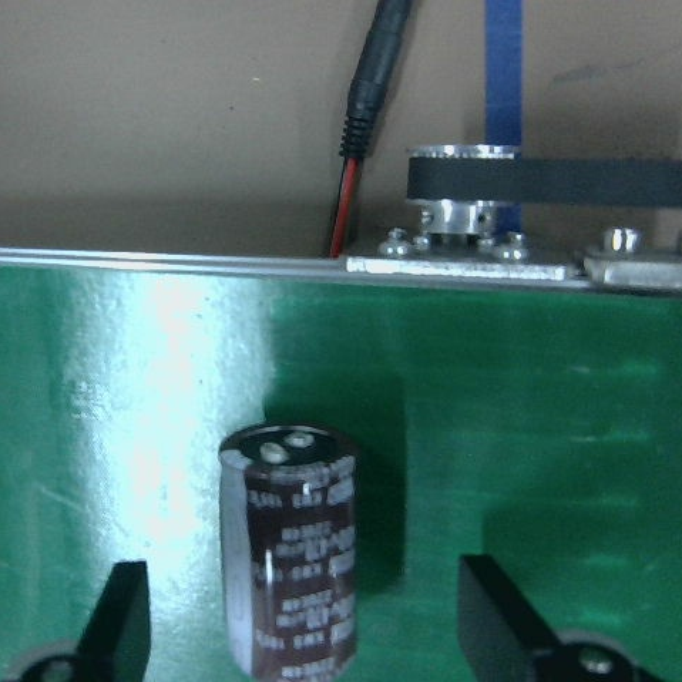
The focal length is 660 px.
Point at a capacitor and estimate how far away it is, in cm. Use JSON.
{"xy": [286, 481], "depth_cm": 13.0}
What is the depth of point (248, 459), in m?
0.138
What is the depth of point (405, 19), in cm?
18.8
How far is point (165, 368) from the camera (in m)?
0.164
